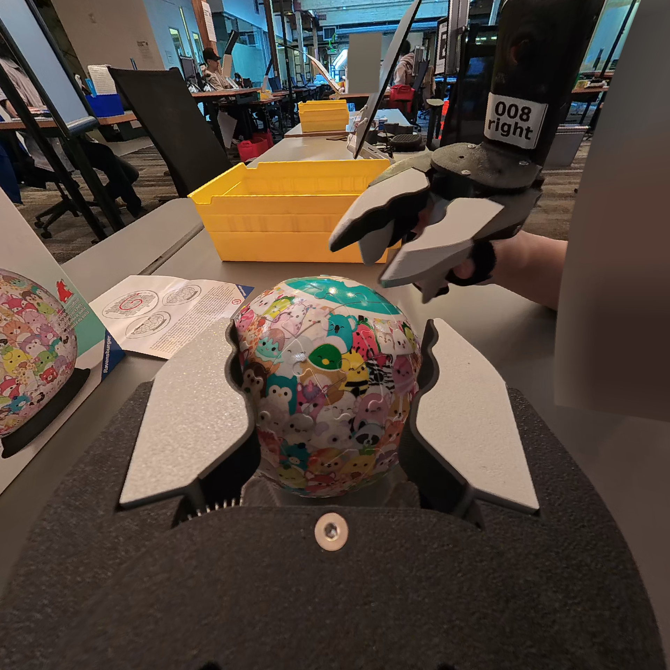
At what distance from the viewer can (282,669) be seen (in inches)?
1.43

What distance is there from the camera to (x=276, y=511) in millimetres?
52

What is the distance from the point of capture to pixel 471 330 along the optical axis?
309mm

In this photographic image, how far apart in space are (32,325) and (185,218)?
488 mm

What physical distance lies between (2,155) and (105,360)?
3183 mm

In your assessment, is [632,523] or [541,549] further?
[632,523]

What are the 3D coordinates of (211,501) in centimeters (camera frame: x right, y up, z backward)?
(-2.8, -3.8, -6.5)

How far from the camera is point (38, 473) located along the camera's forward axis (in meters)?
0.210

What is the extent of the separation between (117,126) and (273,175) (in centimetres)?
207.4

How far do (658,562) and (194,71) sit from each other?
18.070 ft

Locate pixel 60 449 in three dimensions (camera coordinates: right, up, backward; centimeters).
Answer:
(-21.8, -9.1, -22.3)

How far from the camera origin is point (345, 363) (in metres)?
0.118

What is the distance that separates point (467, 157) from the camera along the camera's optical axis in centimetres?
20.2

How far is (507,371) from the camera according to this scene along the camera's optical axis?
10.41 inches

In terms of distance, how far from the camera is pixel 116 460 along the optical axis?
64mm

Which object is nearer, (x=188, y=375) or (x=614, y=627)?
(x=614, y=627)

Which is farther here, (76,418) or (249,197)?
(249,197)

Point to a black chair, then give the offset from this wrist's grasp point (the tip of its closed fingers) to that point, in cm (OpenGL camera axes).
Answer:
(170, 127), offset (-65.2, 81.6, -97.2)

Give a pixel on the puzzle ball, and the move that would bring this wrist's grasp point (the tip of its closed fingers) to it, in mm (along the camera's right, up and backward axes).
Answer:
(326, 391), offset (-2, -32, 29)
